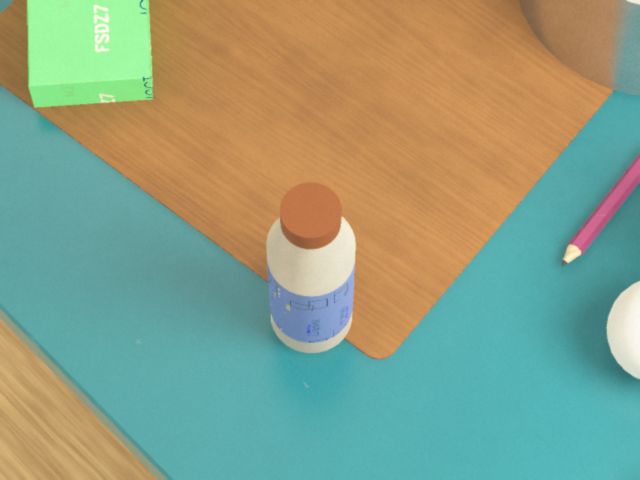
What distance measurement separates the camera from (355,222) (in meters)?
0.989

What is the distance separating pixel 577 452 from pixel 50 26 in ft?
1.263

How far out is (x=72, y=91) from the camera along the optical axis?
100.7 cm

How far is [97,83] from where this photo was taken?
100.1cm

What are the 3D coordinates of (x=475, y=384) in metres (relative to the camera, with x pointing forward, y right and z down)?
(0.950, 0.084, 0.078)

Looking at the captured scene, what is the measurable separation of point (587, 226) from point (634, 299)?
7.5cm

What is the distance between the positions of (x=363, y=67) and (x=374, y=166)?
0.066 metres

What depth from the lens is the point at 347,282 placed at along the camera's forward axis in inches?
35.17

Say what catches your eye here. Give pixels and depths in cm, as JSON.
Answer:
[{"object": "bottle", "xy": [311, 269], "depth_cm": 86.5}]

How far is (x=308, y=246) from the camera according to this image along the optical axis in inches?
33.42

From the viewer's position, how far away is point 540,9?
3.331ft

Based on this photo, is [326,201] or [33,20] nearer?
[326,201]

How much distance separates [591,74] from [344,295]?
226mm

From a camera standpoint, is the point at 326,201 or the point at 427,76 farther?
the point at 427,76

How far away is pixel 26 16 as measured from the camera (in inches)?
41.21

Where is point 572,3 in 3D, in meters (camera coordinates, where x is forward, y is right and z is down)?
(0.975, 0.140, -0.132)

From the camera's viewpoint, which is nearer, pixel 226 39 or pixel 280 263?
pixel 280 263

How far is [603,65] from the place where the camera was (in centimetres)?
100.7
